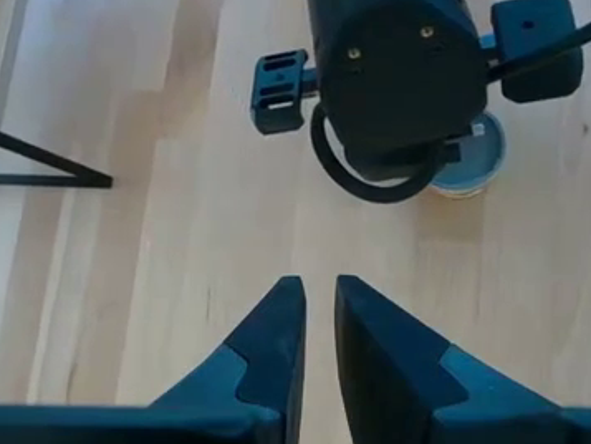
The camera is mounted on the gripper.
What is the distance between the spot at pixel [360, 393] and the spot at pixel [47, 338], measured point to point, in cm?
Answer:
~47.0 cm
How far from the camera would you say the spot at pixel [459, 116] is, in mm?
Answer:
~218 mm
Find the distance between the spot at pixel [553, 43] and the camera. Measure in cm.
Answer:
~26.6 cm
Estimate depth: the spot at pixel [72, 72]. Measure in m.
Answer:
~0.530 m
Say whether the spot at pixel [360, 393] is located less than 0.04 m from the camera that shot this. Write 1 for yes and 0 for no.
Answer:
0
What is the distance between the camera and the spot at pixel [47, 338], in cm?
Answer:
~48.2 cm
